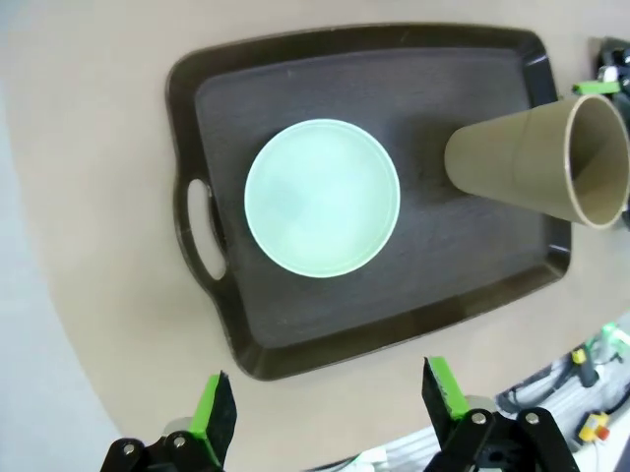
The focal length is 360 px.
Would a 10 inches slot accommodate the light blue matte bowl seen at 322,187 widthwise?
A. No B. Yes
B

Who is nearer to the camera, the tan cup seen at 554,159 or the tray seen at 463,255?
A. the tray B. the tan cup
B

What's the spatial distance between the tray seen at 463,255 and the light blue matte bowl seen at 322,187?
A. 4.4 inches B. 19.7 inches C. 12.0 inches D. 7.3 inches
D

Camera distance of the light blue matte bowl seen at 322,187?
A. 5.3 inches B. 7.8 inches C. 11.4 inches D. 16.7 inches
C

